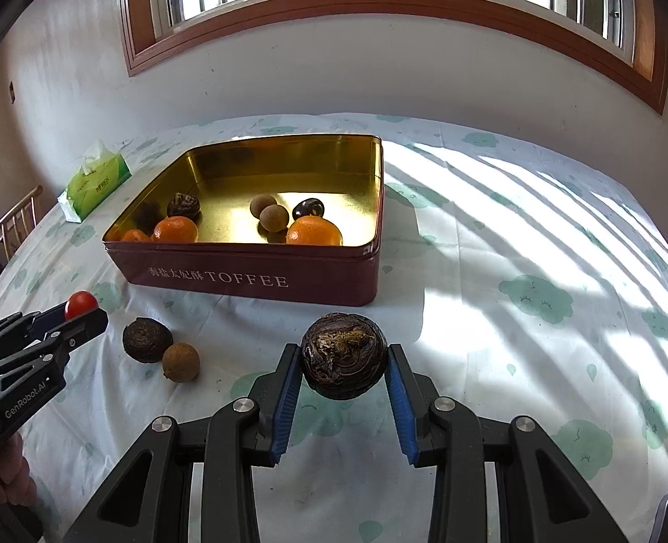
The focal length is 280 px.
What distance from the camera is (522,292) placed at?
0.584 ft

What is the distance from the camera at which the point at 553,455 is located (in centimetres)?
4.4

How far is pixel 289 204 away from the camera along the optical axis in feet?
0.877

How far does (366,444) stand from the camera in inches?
4.84

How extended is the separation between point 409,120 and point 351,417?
463mm

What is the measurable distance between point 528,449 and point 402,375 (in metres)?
0.052

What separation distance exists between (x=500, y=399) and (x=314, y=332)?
0.382 ft

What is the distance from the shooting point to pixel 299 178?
0.300 metres

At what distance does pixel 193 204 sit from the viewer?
0.259m

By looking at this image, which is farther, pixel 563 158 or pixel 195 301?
pixel 563 158

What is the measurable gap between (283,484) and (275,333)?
9.3 cm

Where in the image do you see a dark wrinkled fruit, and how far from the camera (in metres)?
(343, 362), 0.104 metres

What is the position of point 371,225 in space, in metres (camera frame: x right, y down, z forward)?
(0.032, -0.040, 0.238)

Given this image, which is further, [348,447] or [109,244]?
[109,244]

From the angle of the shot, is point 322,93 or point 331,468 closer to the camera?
point 331,468

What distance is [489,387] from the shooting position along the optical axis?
0.135m

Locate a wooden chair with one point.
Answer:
[16,223]

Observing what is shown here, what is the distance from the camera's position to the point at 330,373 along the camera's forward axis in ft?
0.339

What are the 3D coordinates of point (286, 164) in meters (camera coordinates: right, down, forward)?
(-0.055, -0.123, 0.301)
